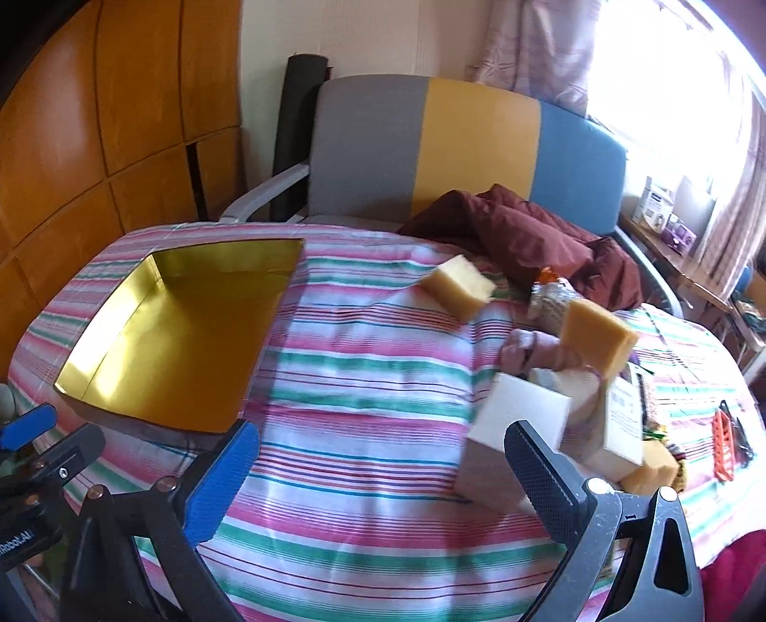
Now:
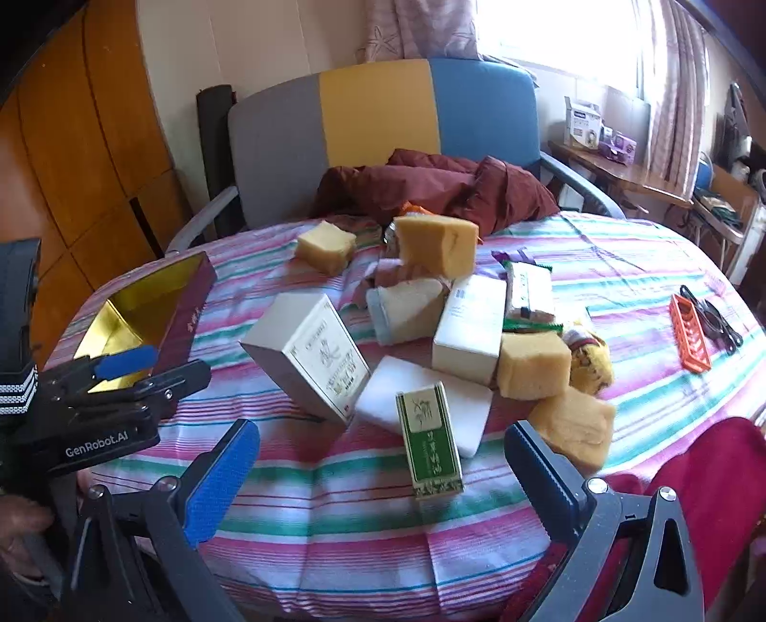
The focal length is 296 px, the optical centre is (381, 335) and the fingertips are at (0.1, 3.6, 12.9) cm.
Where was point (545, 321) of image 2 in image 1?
[653, 428]
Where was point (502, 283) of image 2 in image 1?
[632, 386]
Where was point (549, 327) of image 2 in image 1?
[656, 435]
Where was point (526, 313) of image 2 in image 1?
[644, 420]
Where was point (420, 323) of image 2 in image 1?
[576, 416]
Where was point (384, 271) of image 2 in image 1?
[543, 348]
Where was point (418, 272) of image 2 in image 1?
[573, 359]
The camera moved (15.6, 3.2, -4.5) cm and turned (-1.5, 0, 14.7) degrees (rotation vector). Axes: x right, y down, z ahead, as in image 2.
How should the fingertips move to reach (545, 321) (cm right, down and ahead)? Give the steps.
In image 1: (653, 428)
Lens distortion: too large to triangulate
Depth by eye ~ 24.5 cm
Right of the camera ~ 15.3 cm
Down from the camera ~ -1.3 cm
From the fingertips = (right, down, depth) - fingertips = (15.3, -1.3, 24.5) - (0.1, 3.6, 12.9) = (15.2, -4.9, 11.6) cm
Between the fingers? no
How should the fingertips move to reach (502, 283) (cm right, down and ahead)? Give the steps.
In image 1: (632, 386)
Lens distortion: too large to triangulate
Depth by eye ~ 26.6 cm
Right of the camera ~ 11.8 cm
Down from the camera ~ -5.1 cm
From the fingertips = (right, down, depth) - fingertips = (11.8, -5.1, 26.6) - (0.1, 3.6, 12.9) = (11.7, -8.7, 13.7) cm
Between the fingers? no
